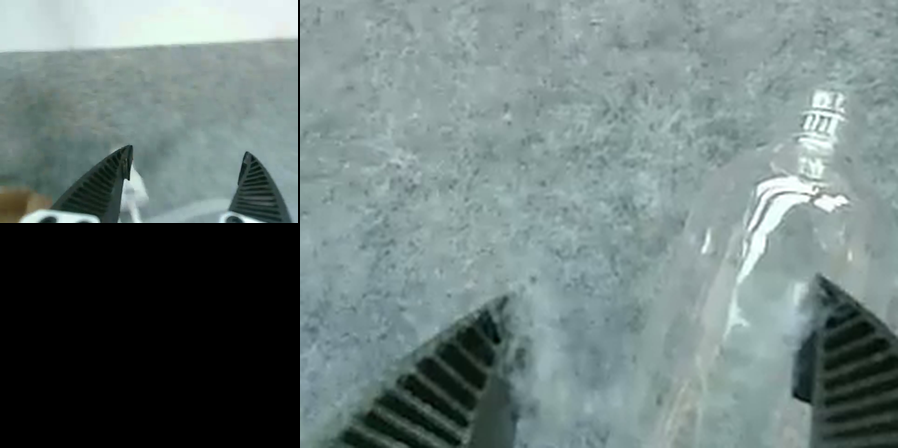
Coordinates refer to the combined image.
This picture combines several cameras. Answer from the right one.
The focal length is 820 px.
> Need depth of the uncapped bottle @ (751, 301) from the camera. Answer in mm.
183 mm
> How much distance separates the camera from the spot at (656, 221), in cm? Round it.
20 cm
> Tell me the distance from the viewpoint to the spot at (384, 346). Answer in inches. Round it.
8 in
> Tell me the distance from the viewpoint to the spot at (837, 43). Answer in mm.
210 mm
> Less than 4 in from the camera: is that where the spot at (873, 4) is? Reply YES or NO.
NO
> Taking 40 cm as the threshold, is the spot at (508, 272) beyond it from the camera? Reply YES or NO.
NO
